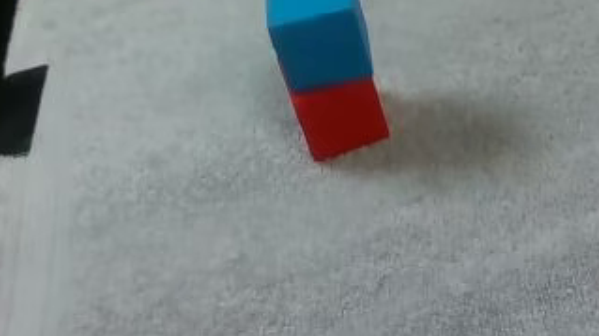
Can the hand, opened 3 inches, get around the red cube at (340, 117)? Yes or no?
Yes
Can you tell how far the blue cube at (314, 14) is from the camera? No need to be exact. Say it as you would aloud.
Twenty inches
